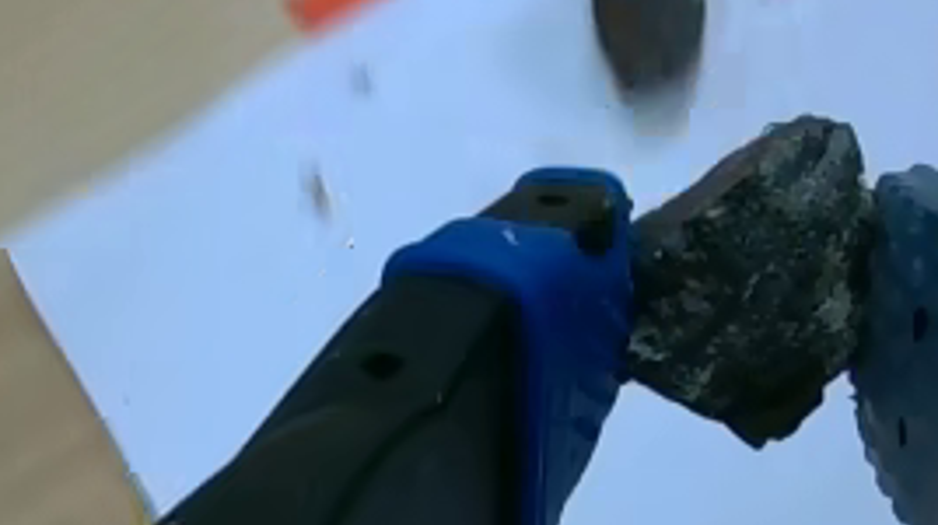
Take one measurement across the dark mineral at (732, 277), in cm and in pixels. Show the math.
Real size ≈ 2.3 cm
Edge pixels: (635, 272), (859, 285)
Apparent size = √((859 - 635)² + (285 - 272)²) = 224 px
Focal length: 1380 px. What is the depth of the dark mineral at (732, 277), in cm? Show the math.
Distance from the camera = focal length · real size / apparent size = 1380 · 2.3 / 224 = 14.2 cm
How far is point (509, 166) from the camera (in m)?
0.24
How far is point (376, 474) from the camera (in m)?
0.09
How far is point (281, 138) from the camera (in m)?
0.24
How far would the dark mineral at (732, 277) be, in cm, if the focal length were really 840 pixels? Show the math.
Distance from the camera = focal length · real size / apparent size = 840 · 2.3 / 224 = 8.6 cm
